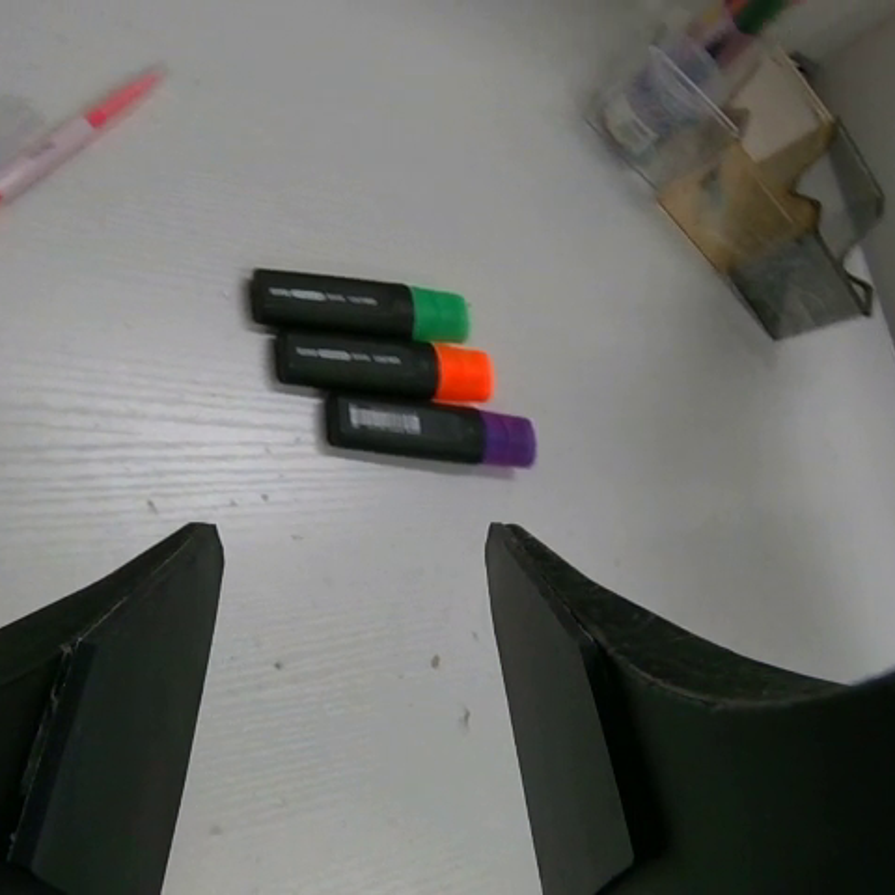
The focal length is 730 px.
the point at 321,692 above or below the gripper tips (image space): Below
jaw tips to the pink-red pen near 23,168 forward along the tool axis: 16.1 cm
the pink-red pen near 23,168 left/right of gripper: Left
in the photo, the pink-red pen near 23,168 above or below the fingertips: Above
